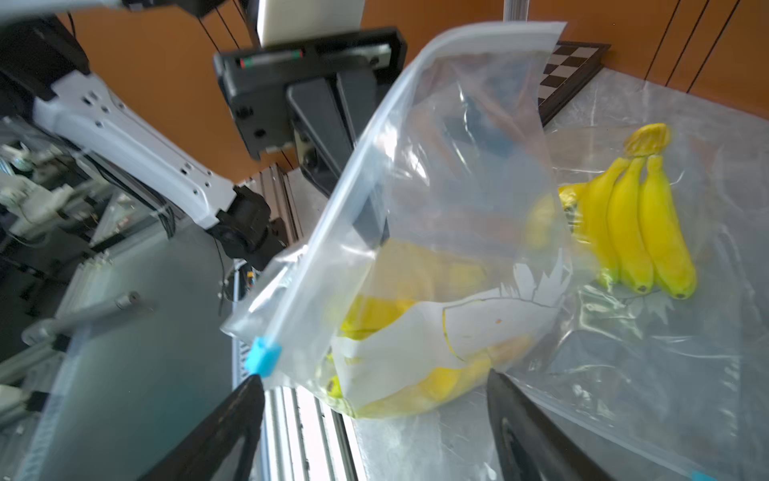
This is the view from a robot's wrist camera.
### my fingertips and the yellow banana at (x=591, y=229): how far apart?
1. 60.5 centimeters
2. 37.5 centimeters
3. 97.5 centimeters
2. 37.5 centimeters

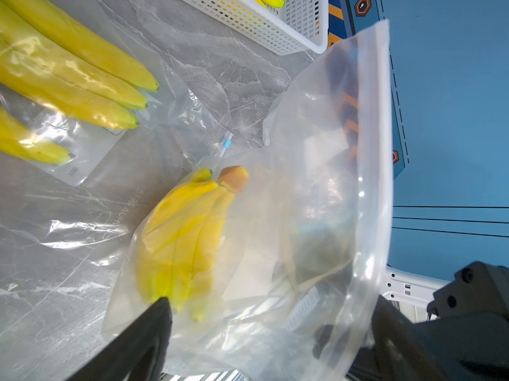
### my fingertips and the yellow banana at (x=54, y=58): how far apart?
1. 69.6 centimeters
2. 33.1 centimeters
2. 33.1 centimeters

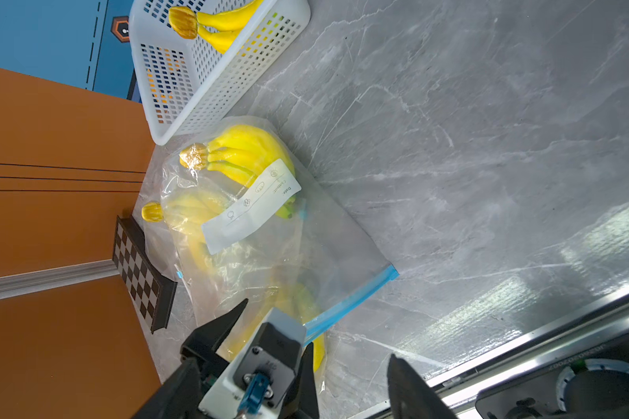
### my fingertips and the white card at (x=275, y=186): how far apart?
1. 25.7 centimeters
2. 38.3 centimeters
1. 25.7 centimeters

